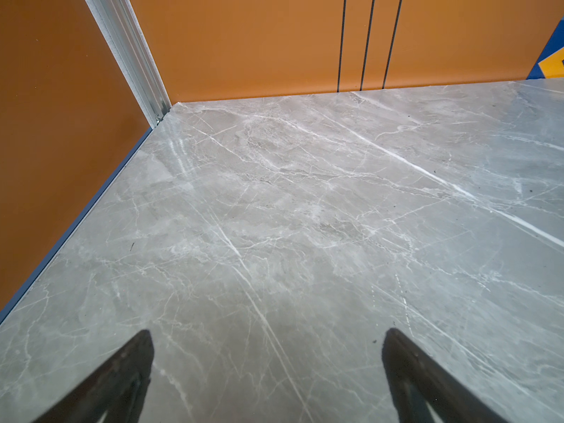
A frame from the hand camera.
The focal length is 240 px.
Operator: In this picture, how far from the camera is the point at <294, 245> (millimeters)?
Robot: It's about 220 mm away.
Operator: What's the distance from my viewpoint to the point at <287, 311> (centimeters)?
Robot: It's about 18 cm away.
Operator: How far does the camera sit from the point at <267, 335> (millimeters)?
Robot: The depth is 172 mm.
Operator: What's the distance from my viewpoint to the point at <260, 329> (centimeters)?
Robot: The camera is 17 cm from the point at <260, 329>.
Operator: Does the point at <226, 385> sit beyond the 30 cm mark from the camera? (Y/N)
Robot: N
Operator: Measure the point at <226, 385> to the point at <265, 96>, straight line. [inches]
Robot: Around 17 in, point to point.
